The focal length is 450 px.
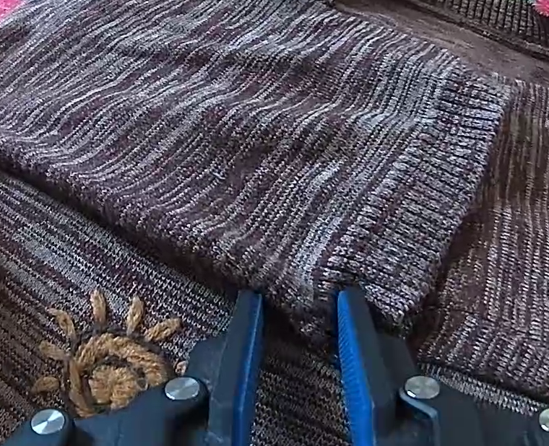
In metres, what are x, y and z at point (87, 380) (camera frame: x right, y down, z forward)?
(-0.051, 0.044, 0.109)

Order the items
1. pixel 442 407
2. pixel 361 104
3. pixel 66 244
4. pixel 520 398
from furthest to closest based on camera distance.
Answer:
pixel 361 104 > pixel 66 244 > pixel 520 398 > pixel 442 407

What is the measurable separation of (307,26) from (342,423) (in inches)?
6.33

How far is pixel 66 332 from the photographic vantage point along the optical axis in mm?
116

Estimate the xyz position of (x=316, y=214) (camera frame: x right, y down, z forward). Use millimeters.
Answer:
(12, -2, 131)

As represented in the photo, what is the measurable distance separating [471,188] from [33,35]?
0.20 m

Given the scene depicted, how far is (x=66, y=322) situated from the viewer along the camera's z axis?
117mm

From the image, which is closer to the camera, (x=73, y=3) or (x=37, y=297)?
(x=37, y=297)

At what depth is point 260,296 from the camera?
0.374 ft

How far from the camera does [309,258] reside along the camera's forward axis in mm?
122

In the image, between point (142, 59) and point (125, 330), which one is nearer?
point (125, 330)

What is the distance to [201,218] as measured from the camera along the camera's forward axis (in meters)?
0.13

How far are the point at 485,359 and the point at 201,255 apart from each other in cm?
8.5

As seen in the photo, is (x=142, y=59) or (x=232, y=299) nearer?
(x=232, y=299)

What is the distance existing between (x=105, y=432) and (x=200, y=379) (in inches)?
0.85

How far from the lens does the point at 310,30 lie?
18.4 cm

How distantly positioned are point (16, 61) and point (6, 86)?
0.01m

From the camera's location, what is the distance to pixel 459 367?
11.0cm

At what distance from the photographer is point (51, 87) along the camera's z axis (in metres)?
0.16

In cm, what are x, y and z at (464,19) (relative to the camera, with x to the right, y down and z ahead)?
(10.2, -10.9, 20.7)

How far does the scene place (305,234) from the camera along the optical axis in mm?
127

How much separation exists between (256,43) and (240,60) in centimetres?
1.4

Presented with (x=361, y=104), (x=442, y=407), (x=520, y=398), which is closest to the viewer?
(x=442, y=407)
